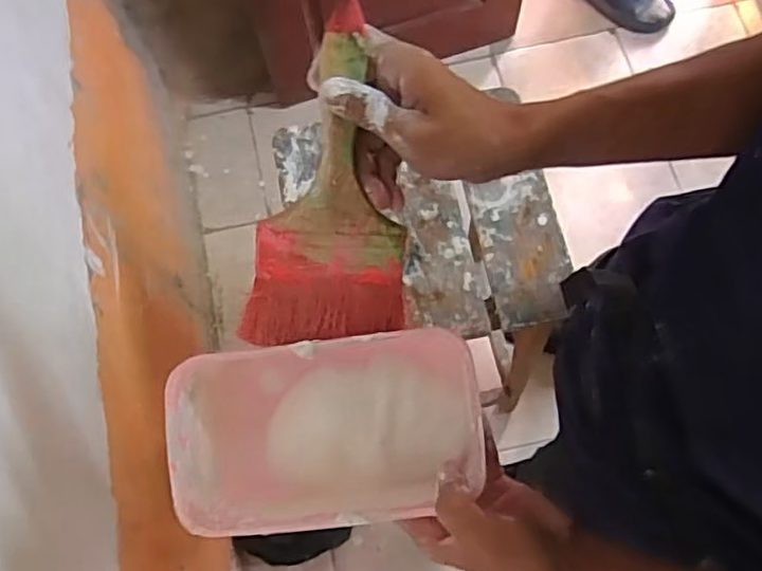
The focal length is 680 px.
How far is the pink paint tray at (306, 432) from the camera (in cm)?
45.0
